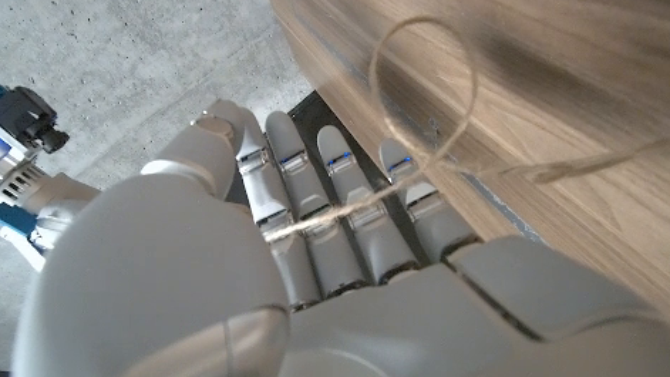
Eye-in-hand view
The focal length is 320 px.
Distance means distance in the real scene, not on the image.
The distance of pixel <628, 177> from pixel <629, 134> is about 0.024 m.
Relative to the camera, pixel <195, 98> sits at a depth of 0.857 m.
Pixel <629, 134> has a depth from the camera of 0.163 m.
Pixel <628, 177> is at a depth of 0.175 m.
